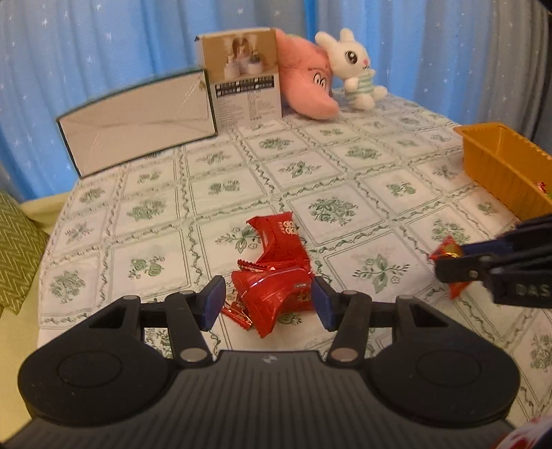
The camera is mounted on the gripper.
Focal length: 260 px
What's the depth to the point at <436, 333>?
The depth of the point at <436, 333> is 0.060 m.

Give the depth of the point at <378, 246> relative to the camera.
The depth at the point at <378, 246> is 0.229 m.

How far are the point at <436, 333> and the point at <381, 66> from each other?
The distance from the point at <436, 333> to the point at <381, 66> is 0.892 m.

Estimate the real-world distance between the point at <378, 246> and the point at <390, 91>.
In the real scene, the point at <378, 246> and the point at <390, 91> are separated by 0.773 m, point to point.

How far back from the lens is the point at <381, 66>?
The point at <381, 66> is at a depth of 0.692 m.

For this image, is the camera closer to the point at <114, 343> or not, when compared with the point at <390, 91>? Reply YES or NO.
YES.

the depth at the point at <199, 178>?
The estimated depth of the point at <199, 178> from the camera is 0.334 m.

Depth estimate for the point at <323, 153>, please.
Measured from the camera, the point at <323, 153> is 0.359 m away.

